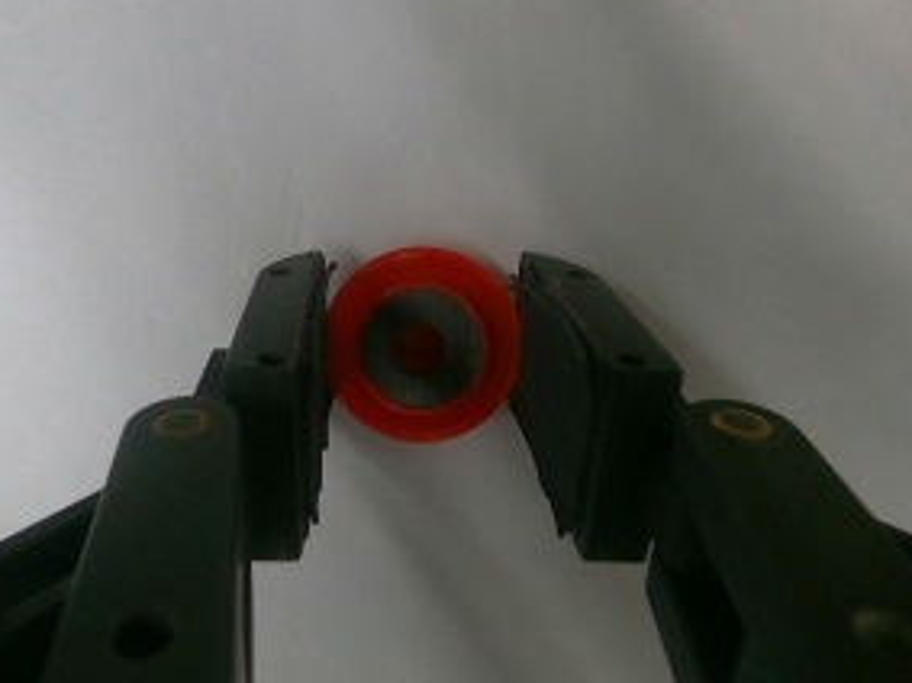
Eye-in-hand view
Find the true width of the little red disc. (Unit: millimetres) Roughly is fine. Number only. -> 24
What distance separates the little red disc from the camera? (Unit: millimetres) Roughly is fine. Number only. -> 90
